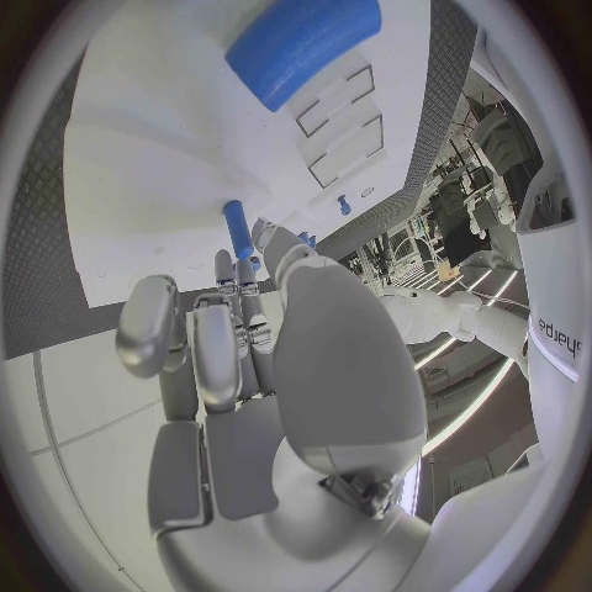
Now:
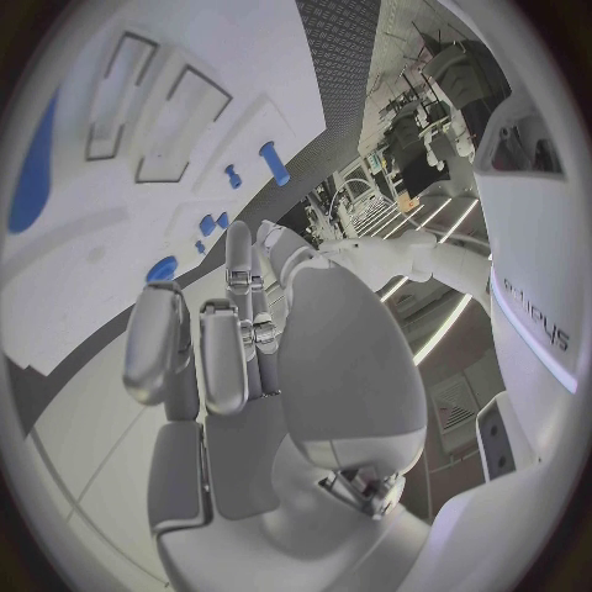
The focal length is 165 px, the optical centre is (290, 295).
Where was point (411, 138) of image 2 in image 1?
[456, 205]
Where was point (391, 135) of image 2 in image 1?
[436, 200]
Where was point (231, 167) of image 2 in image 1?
[343, 197]
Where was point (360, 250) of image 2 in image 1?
[418, 300]
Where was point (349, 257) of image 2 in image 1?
[409, 305]
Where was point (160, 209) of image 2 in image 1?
[285, 205]
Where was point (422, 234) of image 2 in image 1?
[469, 296]
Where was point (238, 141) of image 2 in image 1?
[358, 177]
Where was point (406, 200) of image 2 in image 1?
[446, 269]
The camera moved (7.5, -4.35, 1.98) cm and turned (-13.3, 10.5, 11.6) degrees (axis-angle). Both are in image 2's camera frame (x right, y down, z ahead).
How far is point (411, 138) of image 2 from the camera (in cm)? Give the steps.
Same point in image 1: (456, 205)
Lens distortion: too large to triangulate
Depth by eye ≈ 116.5 cm
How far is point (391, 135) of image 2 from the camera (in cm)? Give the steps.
Same point in image 1: (436, 200)
Lens distortion: too large to triangulate
Depth by eye ≈ 171.5 cm
